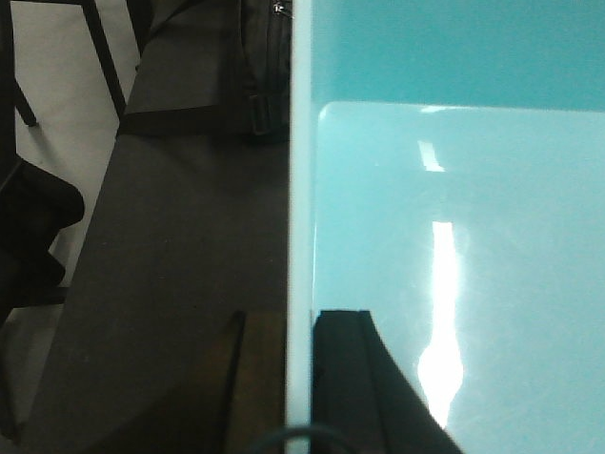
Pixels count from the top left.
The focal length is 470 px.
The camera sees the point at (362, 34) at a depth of 177 mm.
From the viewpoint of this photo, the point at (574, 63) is 187 mm away.
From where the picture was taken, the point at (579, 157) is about 207 mm away.
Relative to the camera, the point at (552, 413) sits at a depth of 164 mm.
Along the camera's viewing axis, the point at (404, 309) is 180 mm out.
